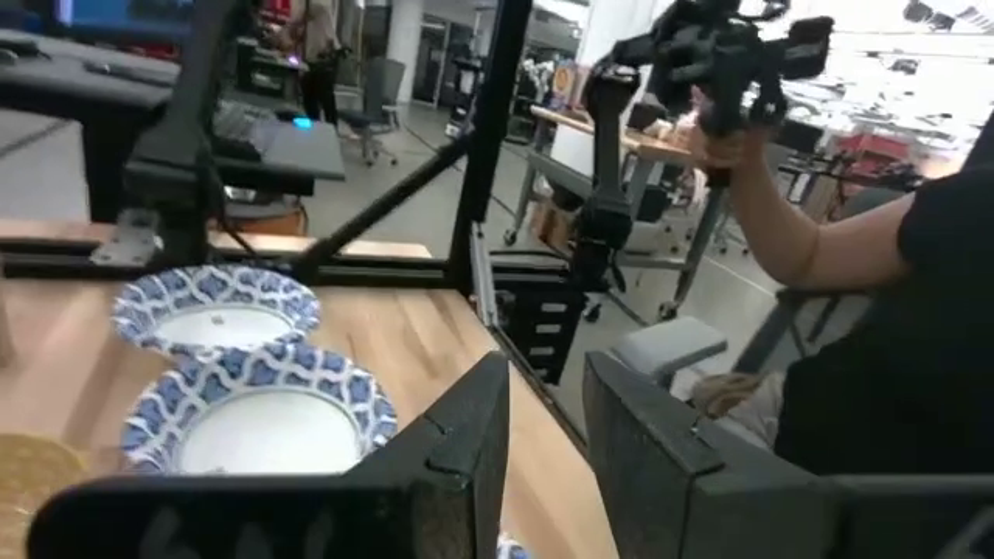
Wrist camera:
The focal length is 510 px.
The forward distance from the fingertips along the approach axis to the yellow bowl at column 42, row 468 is 14.3 cm.
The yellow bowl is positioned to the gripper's left.
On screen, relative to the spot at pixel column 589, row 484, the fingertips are higher.
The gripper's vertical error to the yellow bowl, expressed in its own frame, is 14.8 cm down.
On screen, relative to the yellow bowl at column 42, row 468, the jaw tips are higher.
